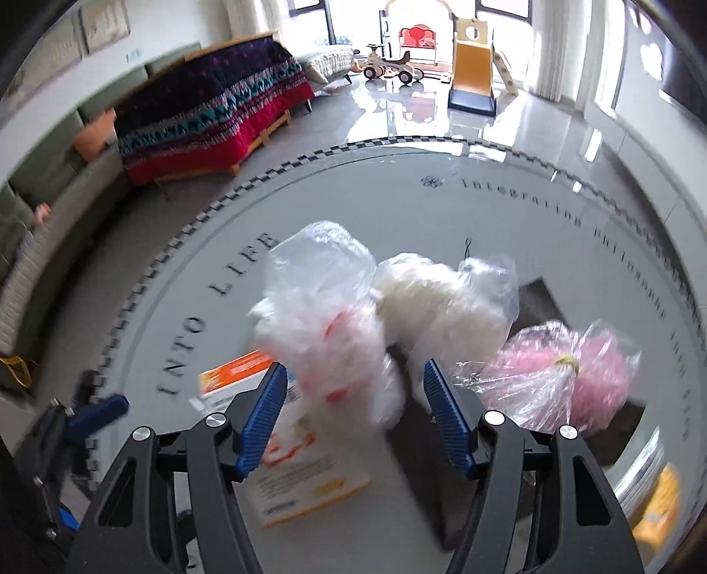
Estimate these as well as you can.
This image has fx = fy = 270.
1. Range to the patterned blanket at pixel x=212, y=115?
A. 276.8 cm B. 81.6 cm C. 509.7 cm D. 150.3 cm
B
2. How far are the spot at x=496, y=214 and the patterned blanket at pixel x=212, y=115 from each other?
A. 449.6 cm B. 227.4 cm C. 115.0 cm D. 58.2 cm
C
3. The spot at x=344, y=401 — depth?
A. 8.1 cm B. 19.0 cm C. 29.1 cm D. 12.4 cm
D
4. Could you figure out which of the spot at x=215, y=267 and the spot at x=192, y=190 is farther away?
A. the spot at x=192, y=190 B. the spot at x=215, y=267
A
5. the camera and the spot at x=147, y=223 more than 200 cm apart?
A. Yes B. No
B
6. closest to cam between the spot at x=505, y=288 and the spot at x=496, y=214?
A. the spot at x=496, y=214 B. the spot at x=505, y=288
B
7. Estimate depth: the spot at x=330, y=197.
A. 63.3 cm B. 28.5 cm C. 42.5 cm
B
